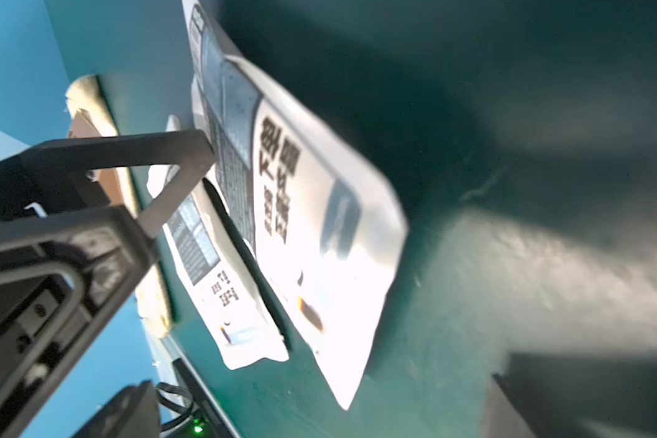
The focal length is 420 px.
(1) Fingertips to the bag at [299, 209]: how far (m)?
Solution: 0.048 meters
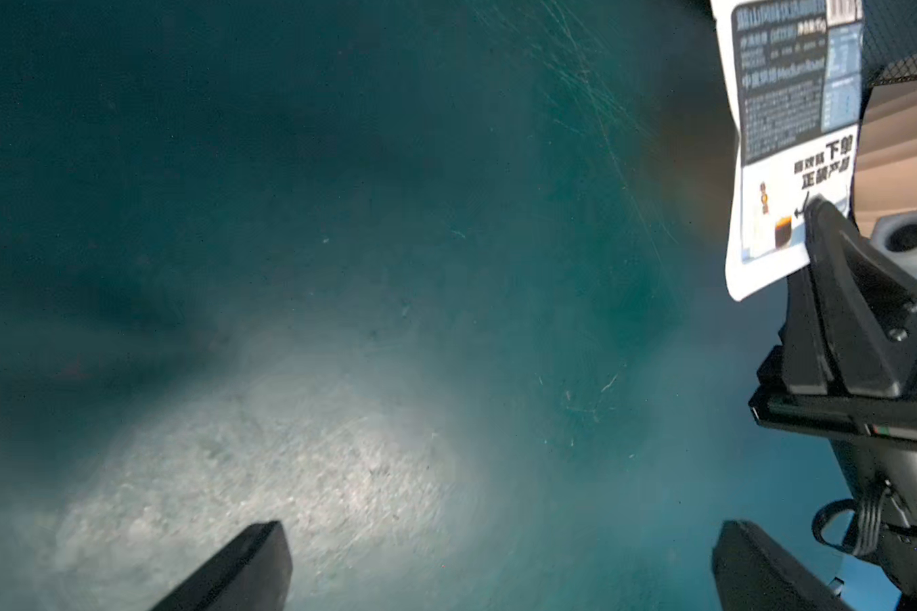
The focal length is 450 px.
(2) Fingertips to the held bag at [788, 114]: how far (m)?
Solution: 0.174 meters
